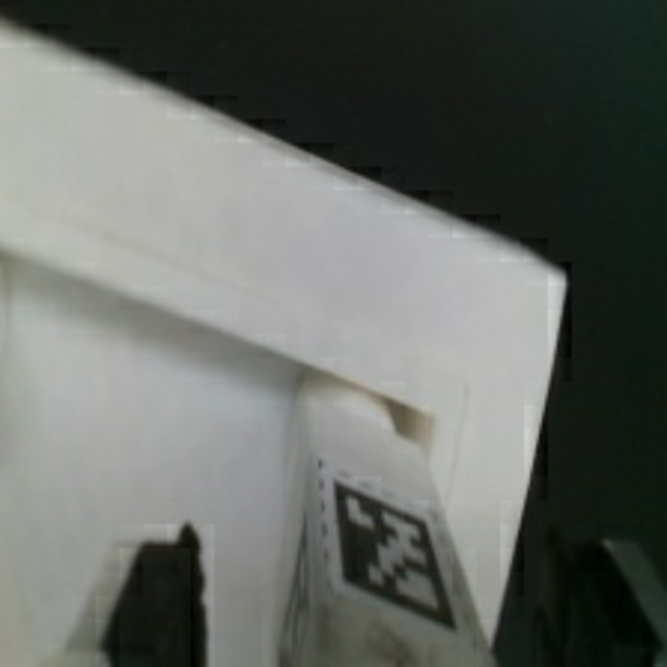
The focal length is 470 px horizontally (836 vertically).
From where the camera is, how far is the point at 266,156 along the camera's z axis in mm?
109

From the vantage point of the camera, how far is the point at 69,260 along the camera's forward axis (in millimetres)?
109

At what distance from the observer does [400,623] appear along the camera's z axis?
0.07 metres

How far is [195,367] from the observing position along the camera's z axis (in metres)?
0.14

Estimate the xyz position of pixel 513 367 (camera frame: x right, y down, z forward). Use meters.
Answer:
(0.045, 0.006, 0.120)

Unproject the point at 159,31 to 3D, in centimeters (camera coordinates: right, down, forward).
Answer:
(-4.9, -4.6, 12.9)

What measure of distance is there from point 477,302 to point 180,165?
2.90 inches

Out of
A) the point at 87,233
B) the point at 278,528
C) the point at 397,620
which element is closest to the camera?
the point at 397,620

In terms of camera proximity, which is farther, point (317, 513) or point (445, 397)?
point (445, 397)

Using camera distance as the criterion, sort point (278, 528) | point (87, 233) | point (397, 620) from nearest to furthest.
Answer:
point (397, 620)
point (87, 233)
point (278, 528)

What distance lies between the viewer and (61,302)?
135mm

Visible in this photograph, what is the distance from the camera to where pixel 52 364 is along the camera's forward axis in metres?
0.14

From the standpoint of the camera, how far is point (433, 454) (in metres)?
0.12

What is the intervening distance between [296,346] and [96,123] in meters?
0.05

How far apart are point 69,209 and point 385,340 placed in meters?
0.08

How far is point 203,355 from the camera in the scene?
14.0cm

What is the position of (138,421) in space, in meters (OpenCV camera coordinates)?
(-0.060, 0.016, 0.142)

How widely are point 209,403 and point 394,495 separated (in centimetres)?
6.7

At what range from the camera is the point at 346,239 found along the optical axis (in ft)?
0.37

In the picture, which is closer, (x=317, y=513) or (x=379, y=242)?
(x=317, y=513)

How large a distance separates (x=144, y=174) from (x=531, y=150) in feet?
0.35

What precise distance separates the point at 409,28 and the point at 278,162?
5.0 cm

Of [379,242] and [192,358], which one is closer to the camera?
[379,242]
